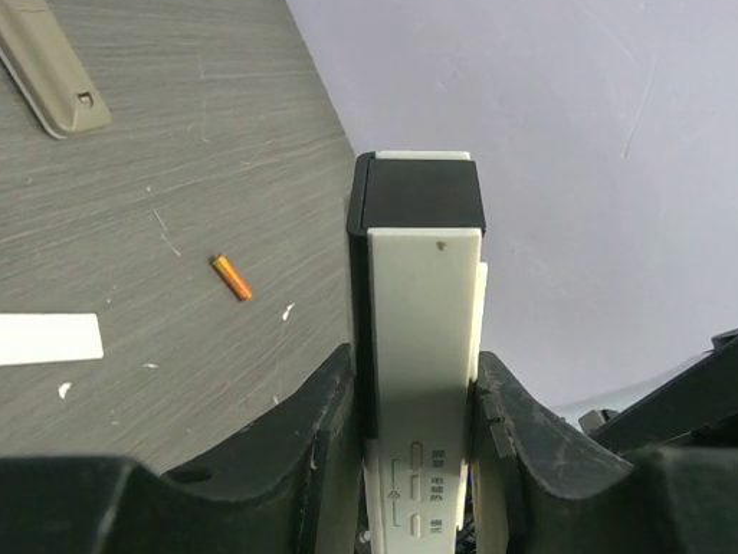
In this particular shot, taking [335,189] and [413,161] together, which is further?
[335,189]

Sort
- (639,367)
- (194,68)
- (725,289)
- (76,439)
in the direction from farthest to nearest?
(639,367) → (725,289) → (194,68) → (76,439)

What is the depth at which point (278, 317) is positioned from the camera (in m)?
0.563

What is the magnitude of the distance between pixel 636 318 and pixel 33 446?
0.675 meters

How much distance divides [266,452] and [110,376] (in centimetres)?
35.1

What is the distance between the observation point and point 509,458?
0.079 m

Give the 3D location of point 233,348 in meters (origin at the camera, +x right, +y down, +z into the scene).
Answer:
(-0.106, 0.057, 0.503)

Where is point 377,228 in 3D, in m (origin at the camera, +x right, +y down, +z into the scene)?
(0.002, -0.008, 0.100)

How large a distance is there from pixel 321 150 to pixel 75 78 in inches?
13.46

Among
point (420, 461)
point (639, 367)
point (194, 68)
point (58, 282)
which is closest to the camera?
point (420, 461)

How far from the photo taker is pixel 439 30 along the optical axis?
746 millimetres

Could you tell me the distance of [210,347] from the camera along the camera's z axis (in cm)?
48.1

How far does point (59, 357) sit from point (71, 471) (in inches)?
14.87

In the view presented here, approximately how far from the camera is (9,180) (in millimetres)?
387

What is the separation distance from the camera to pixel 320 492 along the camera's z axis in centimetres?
8.2

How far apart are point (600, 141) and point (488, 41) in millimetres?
180

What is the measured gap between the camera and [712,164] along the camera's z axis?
692mm

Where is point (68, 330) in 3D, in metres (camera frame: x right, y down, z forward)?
(-0.178, 0.032, 0.385)

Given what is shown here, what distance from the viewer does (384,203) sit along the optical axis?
10.5 centimetres

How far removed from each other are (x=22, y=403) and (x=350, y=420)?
0.303m

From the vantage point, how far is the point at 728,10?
25.27 inches

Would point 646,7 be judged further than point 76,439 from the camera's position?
Yes

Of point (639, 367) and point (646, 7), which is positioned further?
point (639, 367)
